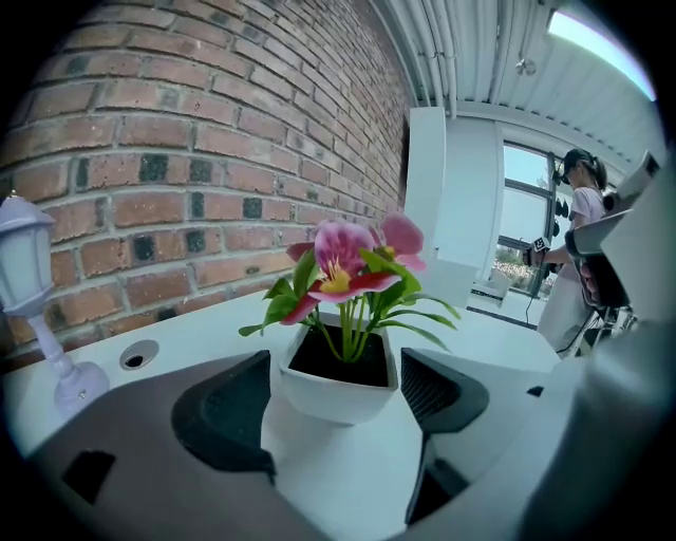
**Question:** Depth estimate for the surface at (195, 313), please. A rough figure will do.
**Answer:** 0.22 metres

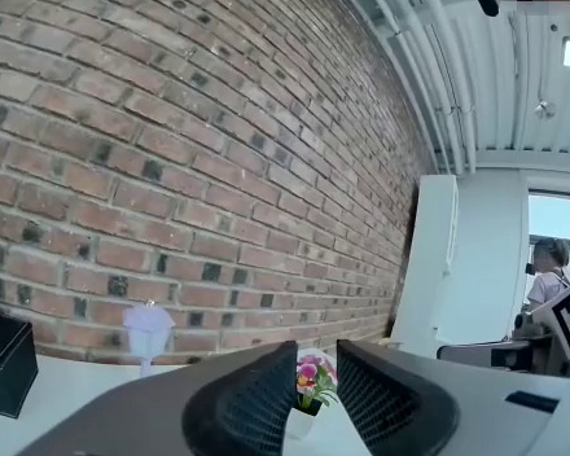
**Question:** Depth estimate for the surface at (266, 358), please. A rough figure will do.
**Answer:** 0.09 metres

